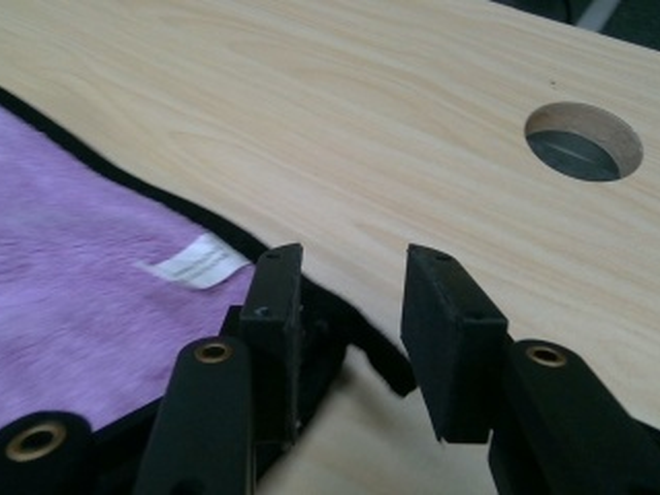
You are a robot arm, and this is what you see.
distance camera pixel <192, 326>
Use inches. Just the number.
6.1

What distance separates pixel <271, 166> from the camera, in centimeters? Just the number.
19.7

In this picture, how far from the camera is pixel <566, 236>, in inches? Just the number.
7.0

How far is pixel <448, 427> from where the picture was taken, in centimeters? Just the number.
7.8

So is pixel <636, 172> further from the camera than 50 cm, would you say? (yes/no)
No.

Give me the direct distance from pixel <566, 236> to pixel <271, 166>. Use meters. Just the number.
0.123

